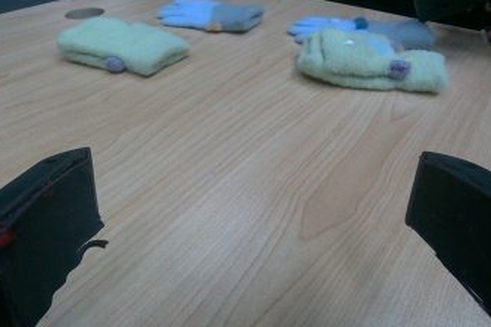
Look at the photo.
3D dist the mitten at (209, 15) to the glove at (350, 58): 7.4 inches
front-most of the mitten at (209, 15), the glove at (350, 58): the glove
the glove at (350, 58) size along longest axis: 4.4 inches
